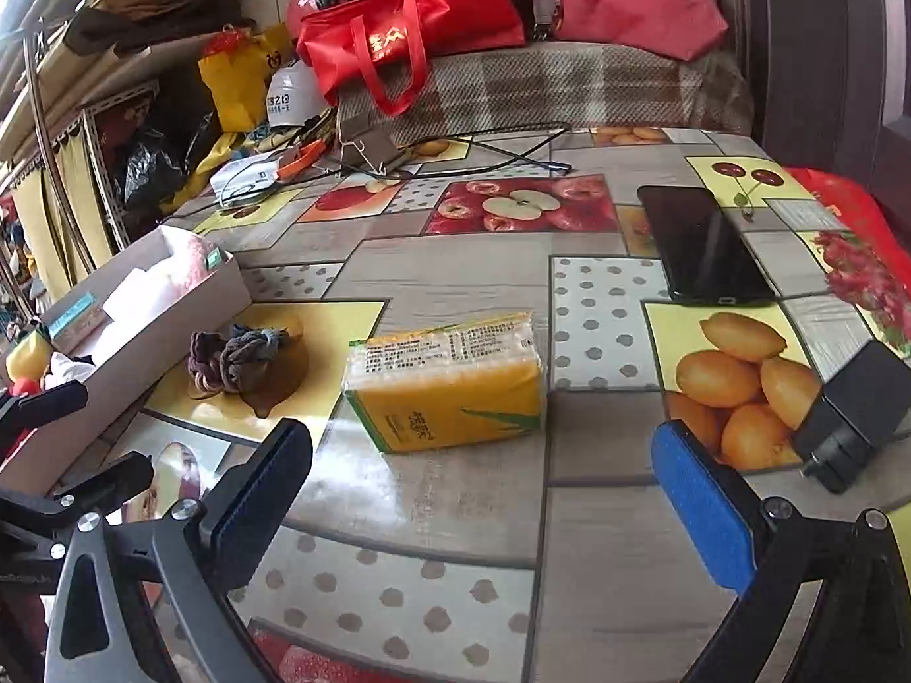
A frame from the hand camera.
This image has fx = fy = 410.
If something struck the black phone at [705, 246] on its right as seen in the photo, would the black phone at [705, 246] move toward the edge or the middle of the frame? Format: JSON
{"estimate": "the middle"}
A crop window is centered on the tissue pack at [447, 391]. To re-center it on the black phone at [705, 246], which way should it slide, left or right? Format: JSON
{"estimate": "right"}
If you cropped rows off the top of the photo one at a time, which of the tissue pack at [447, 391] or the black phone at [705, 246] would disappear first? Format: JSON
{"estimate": "the black phone"}
